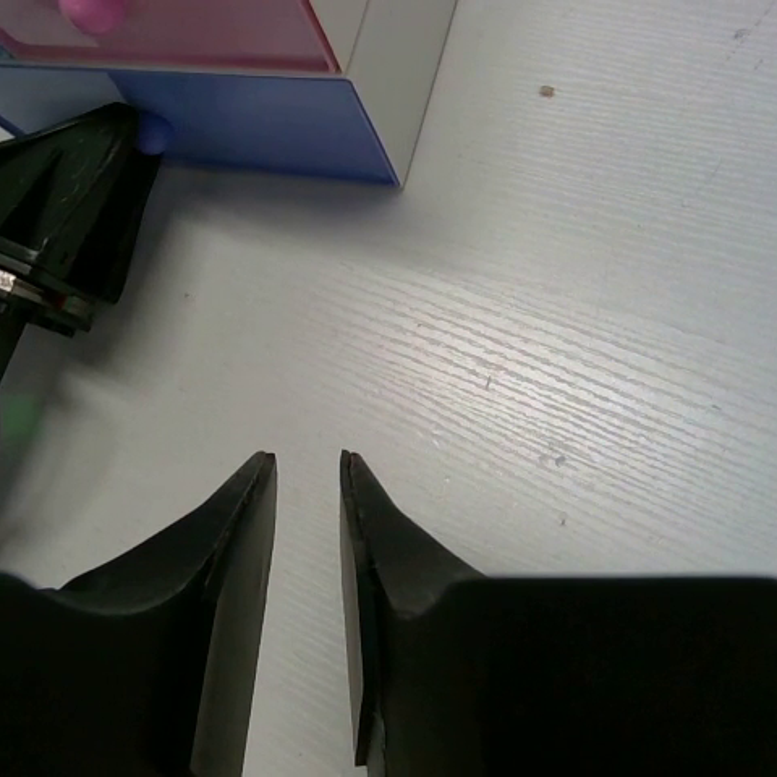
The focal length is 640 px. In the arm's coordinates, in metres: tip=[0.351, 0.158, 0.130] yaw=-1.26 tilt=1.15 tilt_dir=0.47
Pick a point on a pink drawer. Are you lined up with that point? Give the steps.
Pink drawer: at (174, 33)
Spot straight below the gripper: (413, 502)
Gap right in the image: about -0.056 m
Gap up in the image: about 0.149 m
Image right, in the arm's axes = (cos(yaw), sin(yaw)) = (cos(-1.26), sin(-1.26)) = (0.306, -0.952)
Image up, in the arm's axes = (-sin(yaw), cos(yaw)) = (0.952, 0.306)
Move = gap right * image right + gap up * image up = -0.056 * (0.306, -0.952) + 0.149 * (0.952, 0.306) = (0.125, 0.099) m
Target = tip + move = (0.351, 0.158) + (0.125, 0.099) = (0.476, 0.257) m
Length of the move = sqrt(0.125^2 + 0.099^2) = 0.159 m
Lined up (within 0.02 m)? 0.159 >= 0.02, so no
